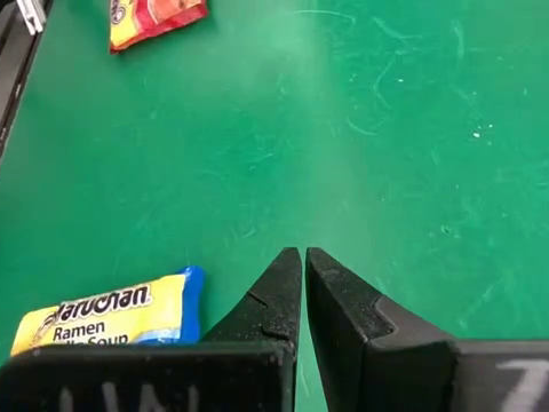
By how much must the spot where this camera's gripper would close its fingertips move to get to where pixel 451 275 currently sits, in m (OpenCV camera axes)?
(0.087, 0.019, 0.094)

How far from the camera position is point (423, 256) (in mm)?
212

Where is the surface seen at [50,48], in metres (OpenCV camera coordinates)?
(-0.272, -0.192, 0.447)

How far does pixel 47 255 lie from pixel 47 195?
0.06 metres

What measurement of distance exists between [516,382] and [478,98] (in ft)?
0.84

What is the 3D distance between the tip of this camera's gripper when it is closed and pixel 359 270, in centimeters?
12.0

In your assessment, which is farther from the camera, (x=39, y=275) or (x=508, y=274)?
(x=39, y=275)

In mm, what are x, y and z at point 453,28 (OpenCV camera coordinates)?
(136, -135, 280)

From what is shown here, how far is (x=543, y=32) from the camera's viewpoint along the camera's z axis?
0.25m

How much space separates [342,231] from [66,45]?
0.41 m

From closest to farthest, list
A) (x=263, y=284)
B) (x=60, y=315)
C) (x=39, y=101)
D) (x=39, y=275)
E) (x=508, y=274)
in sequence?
(x=263, y=284)
(x=508, y=274)
(x=60, y=315)
(x=39, y=275)
(x=39, y=101)

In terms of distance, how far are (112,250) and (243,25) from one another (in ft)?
0.80

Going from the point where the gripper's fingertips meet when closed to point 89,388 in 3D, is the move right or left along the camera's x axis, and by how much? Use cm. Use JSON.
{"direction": "left", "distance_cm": 2.8}

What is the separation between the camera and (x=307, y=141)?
0.901ft

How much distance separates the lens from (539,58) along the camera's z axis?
0.24m

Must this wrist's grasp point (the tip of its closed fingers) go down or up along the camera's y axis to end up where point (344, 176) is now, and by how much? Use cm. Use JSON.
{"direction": "up", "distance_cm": 3.8}

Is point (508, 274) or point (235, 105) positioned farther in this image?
point (235, 105)

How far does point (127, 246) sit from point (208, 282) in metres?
0.08

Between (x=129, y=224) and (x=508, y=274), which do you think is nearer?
(x=508, y=274)

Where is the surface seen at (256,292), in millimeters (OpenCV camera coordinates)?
(-4, 18, 76)

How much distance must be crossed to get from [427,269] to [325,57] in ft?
0.63

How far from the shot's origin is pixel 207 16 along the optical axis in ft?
1.26

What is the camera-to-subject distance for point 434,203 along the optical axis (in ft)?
0.74

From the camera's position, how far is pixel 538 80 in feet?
0.78

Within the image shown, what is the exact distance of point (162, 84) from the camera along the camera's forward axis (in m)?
0.36

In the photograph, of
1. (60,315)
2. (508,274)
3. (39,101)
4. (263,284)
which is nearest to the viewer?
(263,284)

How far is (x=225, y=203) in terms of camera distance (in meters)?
0.27
